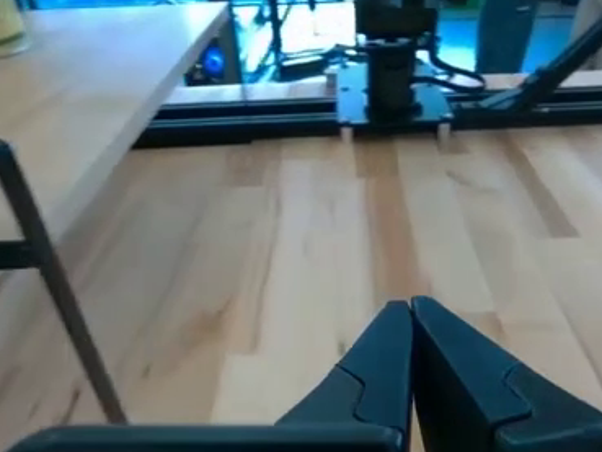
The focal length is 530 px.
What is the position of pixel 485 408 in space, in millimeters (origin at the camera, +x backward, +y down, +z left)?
(-60, 22, -22)

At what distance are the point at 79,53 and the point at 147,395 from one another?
23.8 cm

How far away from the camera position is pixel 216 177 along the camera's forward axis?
1.733ft

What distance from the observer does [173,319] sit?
362mm

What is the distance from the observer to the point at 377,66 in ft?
1.820

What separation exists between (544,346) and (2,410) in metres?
0.315

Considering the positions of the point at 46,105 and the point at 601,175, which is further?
the point at 601,175

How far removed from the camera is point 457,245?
40.1cm

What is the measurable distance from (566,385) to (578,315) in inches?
2.44

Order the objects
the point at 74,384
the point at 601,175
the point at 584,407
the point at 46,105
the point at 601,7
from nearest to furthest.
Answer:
1. the point at 584,407
2. the point at 46,105
3. the point at 74,384
4. the point at 601,175
5. the point at 601,7

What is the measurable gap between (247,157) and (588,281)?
34.7 cm

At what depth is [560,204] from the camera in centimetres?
43.4

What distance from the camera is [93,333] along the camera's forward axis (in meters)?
0.357

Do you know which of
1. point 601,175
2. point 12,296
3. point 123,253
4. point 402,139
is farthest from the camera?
point 402,139

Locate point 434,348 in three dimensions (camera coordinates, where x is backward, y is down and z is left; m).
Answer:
(-0.081, 0.019, -0.021)

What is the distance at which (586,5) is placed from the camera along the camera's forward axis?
1.833 m

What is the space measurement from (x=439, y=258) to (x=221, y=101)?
1.250 feet

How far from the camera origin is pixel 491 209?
0.439 metres

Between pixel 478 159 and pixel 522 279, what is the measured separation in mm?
188

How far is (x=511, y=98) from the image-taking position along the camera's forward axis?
564 mm

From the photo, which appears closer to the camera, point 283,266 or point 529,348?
point 529,348

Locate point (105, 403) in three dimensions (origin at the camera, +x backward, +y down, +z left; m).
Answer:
(-0.230, 0.075, 0.081)
